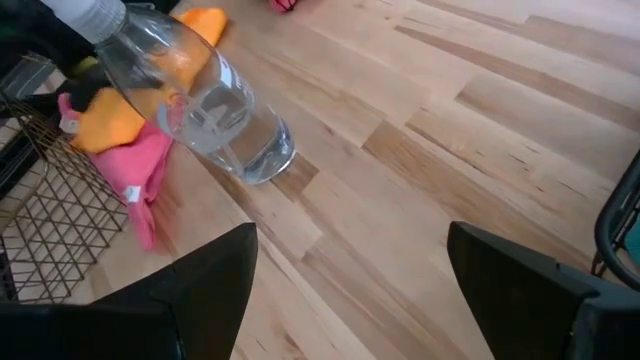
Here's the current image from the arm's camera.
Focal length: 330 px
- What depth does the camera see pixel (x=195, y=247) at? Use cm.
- 36.8 cm
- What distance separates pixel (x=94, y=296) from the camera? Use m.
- 0.400 m
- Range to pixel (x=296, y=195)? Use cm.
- 34.3 cm
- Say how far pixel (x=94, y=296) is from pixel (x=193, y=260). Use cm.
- 43.0 cm
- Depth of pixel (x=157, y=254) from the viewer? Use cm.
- 38.6 cm
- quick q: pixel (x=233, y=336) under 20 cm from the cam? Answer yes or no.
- yes
